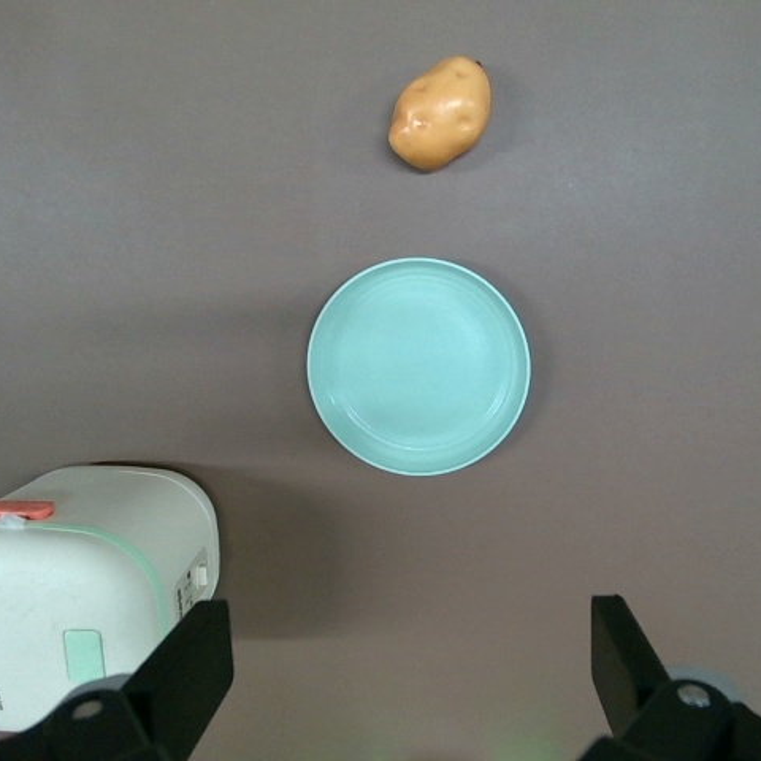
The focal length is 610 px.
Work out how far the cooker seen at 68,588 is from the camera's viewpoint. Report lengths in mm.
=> 427 mm
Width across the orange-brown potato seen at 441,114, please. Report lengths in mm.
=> 94 mm
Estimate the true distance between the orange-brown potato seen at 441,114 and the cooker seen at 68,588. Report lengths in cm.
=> 44 cm
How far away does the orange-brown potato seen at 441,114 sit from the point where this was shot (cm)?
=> 48 cm
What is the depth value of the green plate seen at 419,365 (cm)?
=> 56 cm
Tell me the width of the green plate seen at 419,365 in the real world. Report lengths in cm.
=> 20 cm
